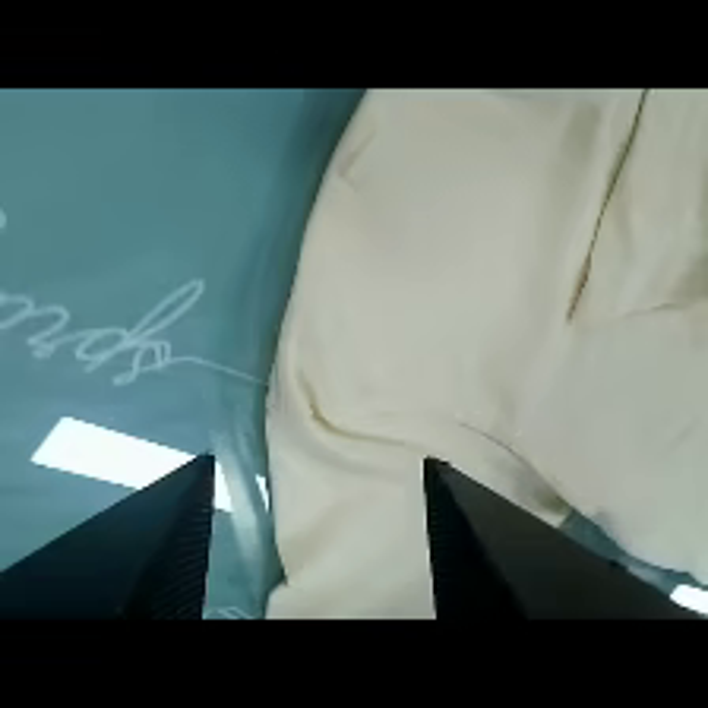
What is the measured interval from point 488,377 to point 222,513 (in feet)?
0.432

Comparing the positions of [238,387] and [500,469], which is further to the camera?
[500,469]

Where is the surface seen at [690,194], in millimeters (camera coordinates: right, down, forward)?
(159, -76, 335)

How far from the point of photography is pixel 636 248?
34.0 cm

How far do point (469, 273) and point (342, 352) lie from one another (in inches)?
2.37

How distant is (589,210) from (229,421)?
17.1 cm

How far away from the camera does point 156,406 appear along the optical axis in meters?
0.266

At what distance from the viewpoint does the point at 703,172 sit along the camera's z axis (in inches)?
13.03

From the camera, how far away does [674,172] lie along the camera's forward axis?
323 mm

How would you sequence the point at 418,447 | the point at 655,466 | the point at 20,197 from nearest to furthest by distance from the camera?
the point at 20,197 < the point at 418,447 < the point at 655,466

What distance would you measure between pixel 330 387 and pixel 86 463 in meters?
0.095

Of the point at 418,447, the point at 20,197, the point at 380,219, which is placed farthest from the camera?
the point at 418,447

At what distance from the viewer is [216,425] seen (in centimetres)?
28.3

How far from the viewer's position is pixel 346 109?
0.784ft

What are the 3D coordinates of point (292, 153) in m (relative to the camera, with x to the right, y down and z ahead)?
(-0.012, -0.067, 0.238)

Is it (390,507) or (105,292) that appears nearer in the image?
(105,292)

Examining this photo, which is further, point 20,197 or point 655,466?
point 655,466

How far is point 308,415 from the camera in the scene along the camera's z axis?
30.0cm

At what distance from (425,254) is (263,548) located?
14.7 centimetres

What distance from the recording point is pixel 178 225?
233 millimetres

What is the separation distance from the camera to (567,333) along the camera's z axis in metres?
0.351

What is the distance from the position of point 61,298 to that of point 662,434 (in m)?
0.354

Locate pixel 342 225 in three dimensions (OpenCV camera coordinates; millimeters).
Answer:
(4, -49, 262)
